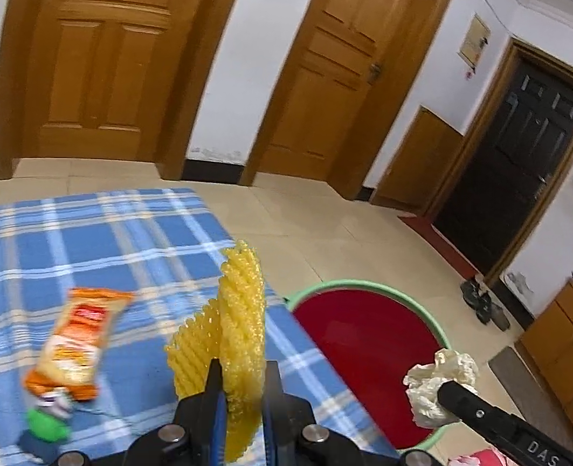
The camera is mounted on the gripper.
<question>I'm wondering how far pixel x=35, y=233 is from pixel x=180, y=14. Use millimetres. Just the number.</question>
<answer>1564</answer>
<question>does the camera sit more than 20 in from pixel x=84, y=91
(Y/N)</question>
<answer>Y</answer>
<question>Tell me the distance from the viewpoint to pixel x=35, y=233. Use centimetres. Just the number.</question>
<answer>25</answer>
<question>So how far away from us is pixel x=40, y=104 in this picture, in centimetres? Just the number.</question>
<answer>123</answer>
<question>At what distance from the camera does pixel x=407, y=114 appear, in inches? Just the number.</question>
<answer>87</answer>
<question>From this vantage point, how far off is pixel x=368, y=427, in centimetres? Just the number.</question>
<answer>23</answer>
